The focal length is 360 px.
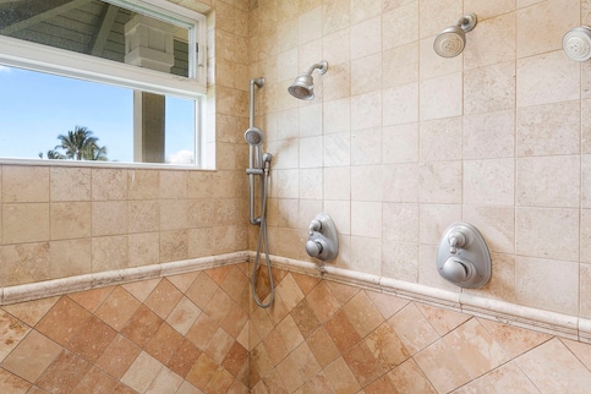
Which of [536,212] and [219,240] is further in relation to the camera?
[219,240]

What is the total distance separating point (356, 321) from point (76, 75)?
5.26 feet

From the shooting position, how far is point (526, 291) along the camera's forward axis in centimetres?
118

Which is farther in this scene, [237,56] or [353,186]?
[237,56]

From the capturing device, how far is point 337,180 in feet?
5.30

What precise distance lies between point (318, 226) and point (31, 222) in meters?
1.14

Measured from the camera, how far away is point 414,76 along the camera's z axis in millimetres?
1384

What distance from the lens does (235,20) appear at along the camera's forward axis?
6.34 ft

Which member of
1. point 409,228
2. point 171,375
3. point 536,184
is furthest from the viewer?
point 171,375

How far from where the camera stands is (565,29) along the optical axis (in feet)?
3.62

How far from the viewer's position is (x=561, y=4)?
111 centimetres

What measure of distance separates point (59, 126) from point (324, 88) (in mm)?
1160

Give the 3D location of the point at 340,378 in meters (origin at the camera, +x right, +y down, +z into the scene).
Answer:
(0.19, 0.79, 1.61)

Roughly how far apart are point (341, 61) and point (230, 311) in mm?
1350

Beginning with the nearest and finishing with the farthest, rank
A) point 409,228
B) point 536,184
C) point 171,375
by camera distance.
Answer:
point 536,184 < point 409,228 < point 171,375

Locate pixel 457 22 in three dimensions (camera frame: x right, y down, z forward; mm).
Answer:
(532, -582, 1247)

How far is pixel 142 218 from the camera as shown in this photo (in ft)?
5.17

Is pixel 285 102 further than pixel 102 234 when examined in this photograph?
Yes

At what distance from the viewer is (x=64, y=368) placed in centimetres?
136

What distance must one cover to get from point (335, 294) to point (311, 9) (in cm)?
131

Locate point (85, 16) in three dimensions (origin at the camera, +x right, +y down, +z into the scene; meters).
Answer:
(-0.93, -0.80, 1.52)

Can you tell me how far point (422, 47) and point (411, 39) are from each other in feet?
0.19

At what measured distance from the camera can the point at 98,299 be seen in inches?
56.8
